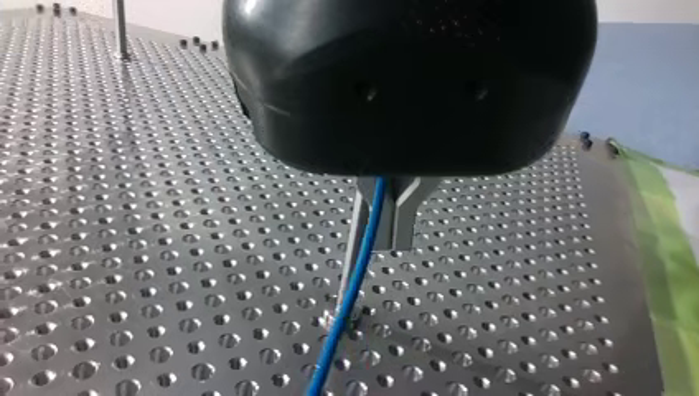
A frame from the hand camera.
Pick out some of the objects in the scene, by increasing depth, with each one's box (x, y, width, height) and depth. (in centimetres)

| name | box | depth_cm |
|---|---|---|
| green tape | [620, 150, 79, 246] | 34.3 |
| metal post | [112, 0, 17, 59] | 55.7 |

